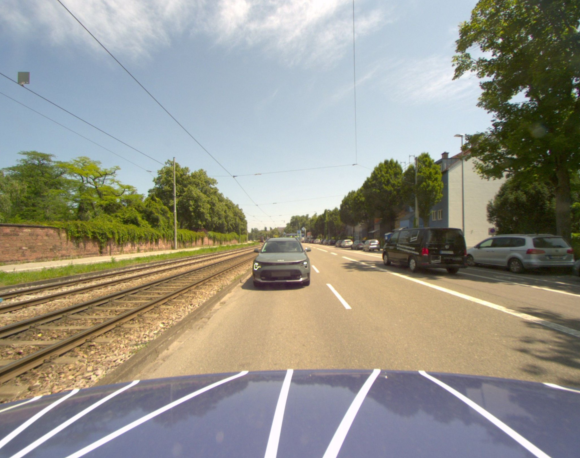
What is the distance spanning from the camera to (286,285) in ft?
28.4

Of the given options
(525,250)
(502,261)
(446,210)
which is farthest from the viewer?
(446,210)

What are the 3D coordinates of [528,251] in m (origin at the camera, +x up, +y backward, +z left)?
(-0.97, -10.53, -9.87)

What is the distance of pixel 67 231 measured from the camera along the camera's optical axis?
16.5m

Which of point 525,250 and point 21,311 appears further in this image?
point 525,250

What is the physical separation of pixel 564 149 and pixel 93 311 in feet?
57.9

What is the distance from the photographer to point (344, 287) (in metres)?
8.26

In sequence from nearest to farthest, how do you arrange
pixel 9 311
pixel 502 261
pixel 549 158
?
pixel 9 311 < pixel 502 261 < pixel 549 158

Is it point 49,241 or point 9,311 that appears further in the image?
point 49,241

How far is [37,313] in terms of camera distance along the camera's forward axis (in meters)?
6.00

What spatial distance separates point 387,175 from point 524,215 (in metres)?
21.7

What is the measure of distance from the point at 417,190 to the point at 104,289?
29056 millimetres

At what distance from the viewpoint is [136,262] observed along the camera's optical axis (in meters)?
15.2

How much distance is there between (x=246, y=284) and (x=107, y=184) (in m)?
38.2

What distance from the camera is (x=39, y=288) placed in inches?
338

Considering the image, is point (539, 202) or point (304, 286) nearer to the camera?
point (304, 286)

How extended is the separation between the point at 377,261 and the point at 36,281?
16.5 m

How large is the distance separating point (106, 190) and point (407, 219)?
4373 centimetres

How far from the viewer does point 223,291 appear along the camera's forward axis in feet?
23.8

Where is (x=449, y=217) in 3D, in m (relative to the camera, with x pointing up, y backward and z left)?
(1.29, -29.11, -18.02)

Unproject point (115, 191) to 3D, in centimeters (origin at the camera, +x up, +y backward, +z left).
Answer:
(556, -3943, 2656)

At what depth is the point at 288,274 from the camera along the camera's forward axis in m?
7.91

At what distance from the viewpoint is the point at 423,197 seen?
91.6 feet
